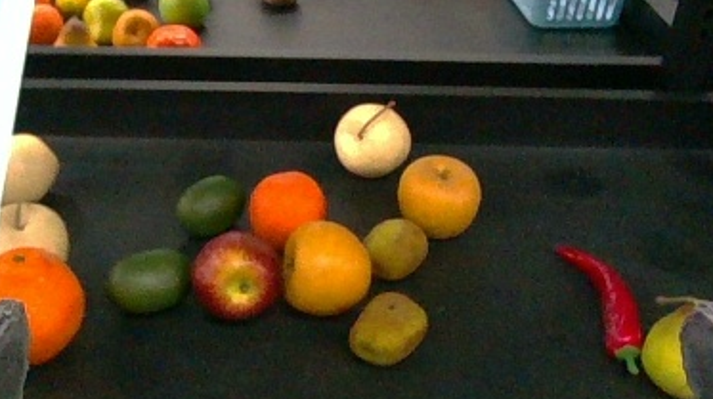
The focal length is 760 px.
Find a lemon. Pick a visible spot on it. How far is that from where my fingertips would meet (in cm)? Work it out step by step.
Where the fingertips would meet: at (346, 331), depth ≈ 10.0 cm
Lemon: at (662, 346), depth ≈ 61.2 cm
Ahead = object depth - fingertip depth = 61.2 - 10.0 = 51.2 cm
Right of the fingertips ≈ 29.6 cm
Down from the fingertips ≈ 12.8 cm
Distance = √(ahead² + right² + down²) = √(51.2² + 29.6² + 12.8²) = 60.5 cm
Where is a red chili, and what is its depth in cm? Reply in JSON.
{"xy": [620, 312], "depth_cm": 67.0}
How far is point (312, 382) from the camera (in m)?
0.627
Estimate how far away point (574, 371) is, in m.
0.640
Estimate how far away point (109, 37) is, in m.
1.212
